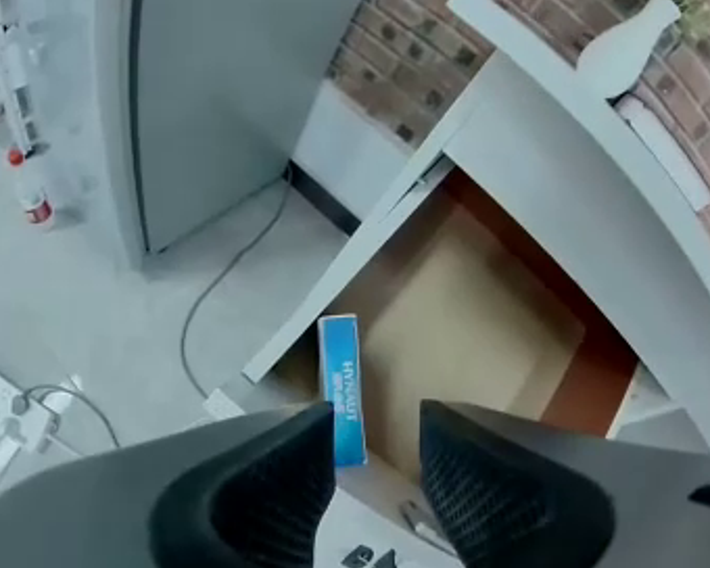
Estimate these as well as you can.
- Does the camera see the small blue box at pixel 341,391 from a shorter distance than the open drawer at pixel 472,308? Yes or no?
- yes
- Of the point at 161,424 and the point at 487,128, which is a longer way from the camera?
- the point at 161,424
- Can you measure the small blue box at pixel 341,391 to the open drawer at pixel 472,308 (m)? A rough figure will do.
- around 0.24 m
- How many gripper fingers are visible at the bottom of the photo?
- Two
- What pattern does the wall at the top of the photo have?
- A brick pattern
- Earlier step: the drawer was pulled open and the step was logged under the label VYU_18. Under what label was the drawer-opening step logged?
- The drawer-opening step was logged under the label VYU_18.
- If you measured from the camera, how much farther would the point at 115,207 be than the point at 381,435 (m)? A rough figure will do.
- around 0.19 m
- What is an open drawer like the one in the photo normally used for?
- It is used for storing things.
